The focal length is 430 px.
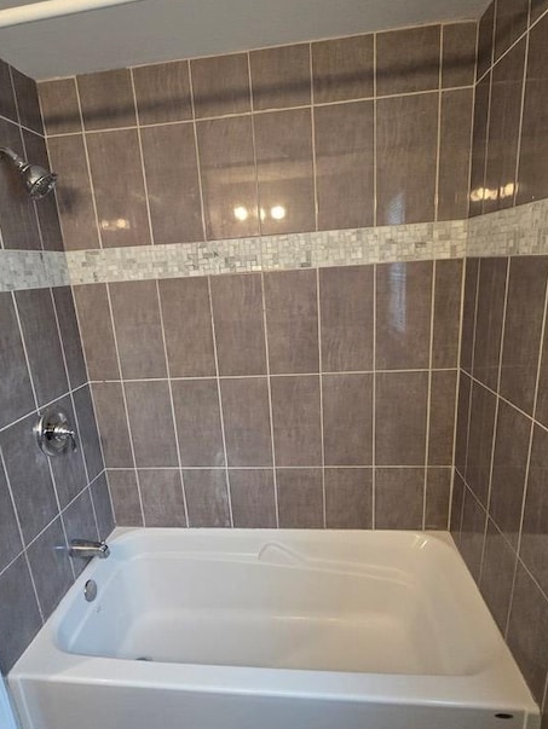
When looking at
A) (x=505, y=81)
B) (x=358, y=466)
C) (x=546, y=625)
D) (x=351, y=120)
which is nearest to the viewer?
(x=546, y=625)

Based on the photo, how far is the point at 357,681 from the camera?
1111 millimetres

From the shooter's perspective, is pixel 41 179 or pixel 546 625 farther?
pixel 41 179

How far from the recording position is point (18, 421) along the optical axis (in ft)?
4.24

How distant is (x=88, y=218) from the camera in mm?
1604

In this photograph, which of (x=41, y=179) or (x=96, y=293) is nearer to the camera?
(x=41, y=179)

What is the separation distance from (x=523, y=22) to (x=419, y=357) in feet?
3.15

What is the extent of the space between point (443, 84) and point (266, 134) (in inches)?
22.7

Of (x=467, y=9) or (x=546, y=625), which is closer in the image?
(x=546, y=625)

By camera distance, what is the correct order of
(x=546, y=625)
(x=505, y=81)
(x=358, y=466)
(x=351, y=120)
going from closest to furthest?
(x=546, y=625)
(x=505, y=81)
(x=351, y=120)
(x=358, y=466)

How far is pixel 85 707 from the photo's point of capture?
3.84ft

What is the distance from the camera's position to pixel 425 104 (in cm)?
142

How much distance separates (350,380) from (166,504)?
0.95 meters

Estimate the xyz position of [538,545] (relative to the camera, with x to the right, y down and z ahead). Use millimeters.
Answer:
(621, 428, 1030)

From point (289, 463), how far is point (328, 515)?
10.9 inches

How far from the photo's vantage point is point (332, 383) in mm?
1647

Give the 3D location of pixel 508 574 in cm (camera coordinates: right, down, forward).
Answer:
(64, 58, 119)

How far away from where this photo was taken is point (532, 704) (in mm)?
1039

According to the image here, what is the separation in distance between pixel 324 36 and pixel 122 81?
0.69 m

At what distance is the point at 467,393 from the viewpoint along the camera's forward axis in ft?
4.96

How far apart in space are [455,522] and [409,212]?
116cm

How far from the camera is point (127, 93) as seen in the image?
1502 millimetres

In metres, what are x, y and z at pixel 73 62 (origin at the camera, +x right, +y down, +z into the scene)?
(-0.66, -0.99, 1.42)
